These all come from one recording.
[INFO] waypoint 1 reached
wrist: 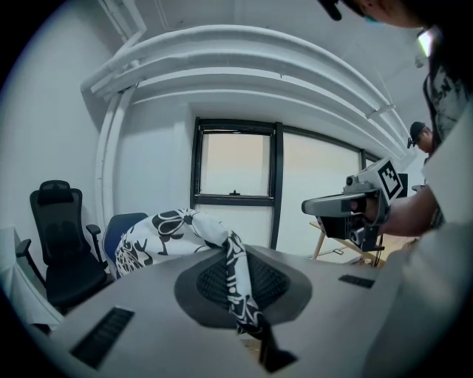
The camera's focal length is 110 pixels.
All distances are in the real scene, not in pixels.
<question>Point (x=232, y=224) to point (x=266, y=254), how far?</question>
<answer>Approx. 116.6 cm.</answer>
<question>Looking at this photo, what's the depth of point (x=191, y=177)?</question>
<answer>Approx. 110.2 cm.</answer>
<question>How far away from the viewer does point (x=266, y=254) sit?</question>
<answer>Approx. 8.6 cm.</answer>
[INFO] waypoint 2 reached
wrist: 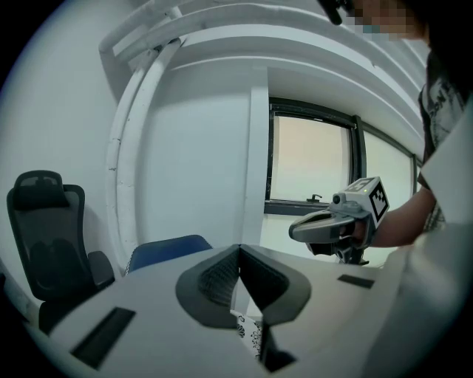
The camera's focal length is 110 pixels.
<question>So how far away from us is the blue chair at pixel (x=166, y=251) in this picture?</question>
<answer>Approx. 34.2 cm.</answer>
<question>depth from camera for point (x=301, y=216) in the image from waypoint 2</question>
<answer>Approx. 83.9 cm.</answer>
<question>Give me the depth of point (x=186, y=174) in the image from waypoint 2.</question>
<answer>Approx. 58.3 cm.</answer>
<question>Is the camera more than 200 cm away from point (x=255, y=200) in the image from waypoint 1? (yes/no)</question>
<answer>No.</answer>
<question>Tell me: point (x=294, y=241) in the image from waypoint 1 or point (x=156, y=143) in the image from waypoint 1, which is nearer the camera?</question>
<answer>Point (x=156, y=143) in the image from waypoint 1.</answer>
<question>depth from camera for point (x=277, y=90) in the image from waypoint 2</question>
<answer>Approx. 66.2 cm.</answer>
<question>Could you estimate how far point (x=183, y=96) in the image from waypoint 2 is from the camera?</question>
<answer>Approx. 56.8 cm.</answer>
